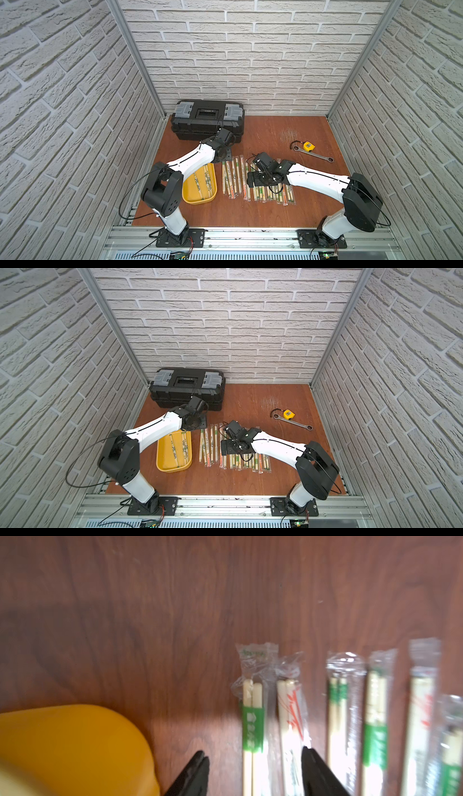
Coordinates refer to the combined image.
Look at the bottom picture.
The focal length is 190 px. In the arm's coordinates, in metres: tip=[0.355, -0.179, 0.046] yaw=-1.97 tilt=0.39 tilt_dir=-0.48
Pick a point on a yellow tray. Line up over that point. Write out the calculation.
Yellow tray: at (64, 751)
Spot straight below the gripper: (256, 725)
Gap right in the picture ≈ -0.089 m
Gap up in the picture ≈ 0.007 m (measured parallel to the ground, though from here the point appears below the landing spot)
Picture right, in the arm's axes = (cos(yaw), sin(yaw)) = (cos(-1.97), sin(-1.97)) = (-0.389, -0.921)
Picture up, in the arm's axes = (-sin(yaw), cos(yaw)) = (0.921, -0.389)
Move = gap right × picture right + gap up × picture up = -0.089 × (-0.389, -0.921) + 0.007 × (0.921, -0.389) = (0.041, 0.079) m
New position = tip + move = (0.355, -0.179) + (0.041, 0.079) = (0.396, -0.100) m
Distance to move = √(0.041² + 0.079²) = 0.089 m
Already lined up (within 0.02 m)? 0.089 ≥ 0.02, so no
